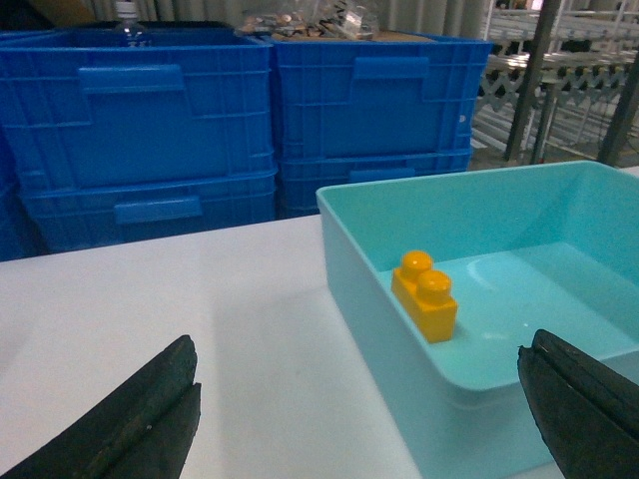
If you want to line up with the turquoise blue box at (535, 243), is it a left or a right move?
Right!

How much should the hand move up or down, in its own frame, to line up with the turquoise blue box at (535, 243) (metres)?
You'd move 0.156 metres down.

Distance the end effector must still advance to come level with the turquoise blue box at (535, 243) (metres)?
0.320 metres more.

